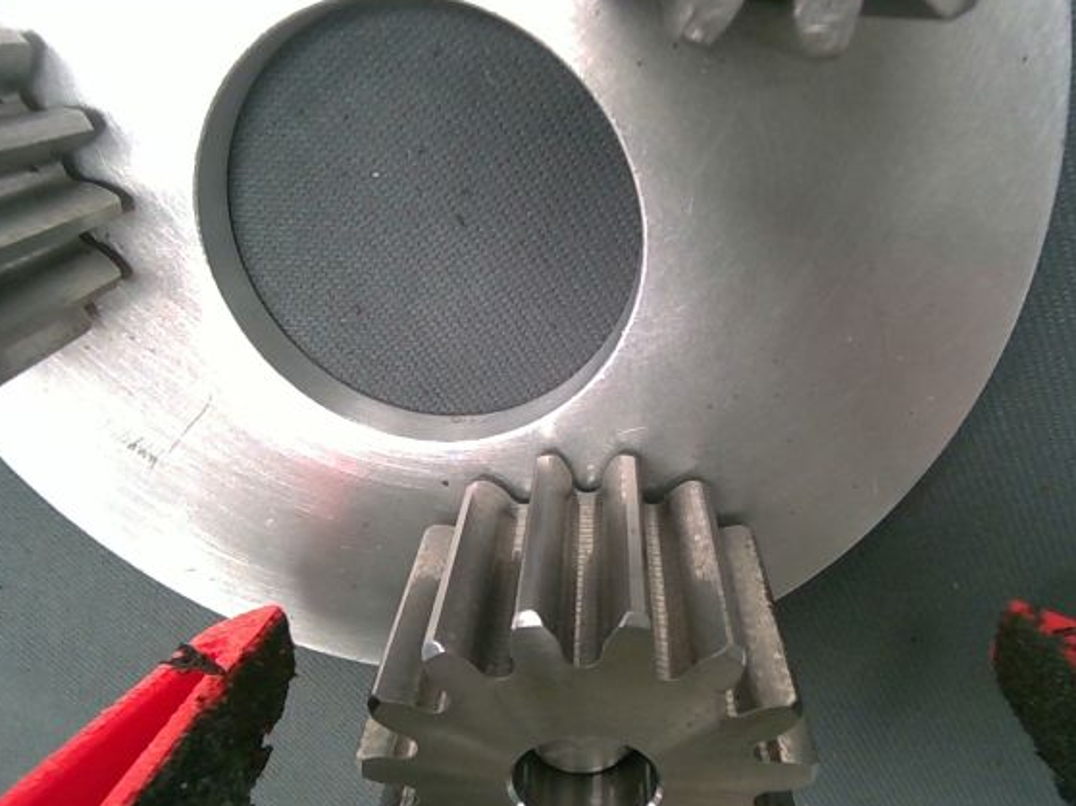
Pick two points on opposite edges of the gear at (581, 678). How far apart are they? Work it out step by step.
True size ≈ 4.8 cm
Edge pixels: (394, 618), (812, 752)
Apparent size = √((812 - 394)² + (752 - 618)²) = 439 px
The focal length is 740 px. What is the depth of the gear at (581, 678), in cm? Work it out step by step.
Depth = focal length × true size / apparent size = 740 × 4.8 / 439 = 8.1 cm
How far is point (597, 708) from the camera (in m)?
0.07
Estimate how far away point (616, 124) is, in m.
0.08
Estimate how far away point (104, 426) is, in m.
0.10
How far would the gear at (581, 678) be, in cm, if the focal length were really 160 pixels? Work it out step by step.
Depth = focal length × true size / apparent size = 160 × 4.8 / 439 = 1.7 cm
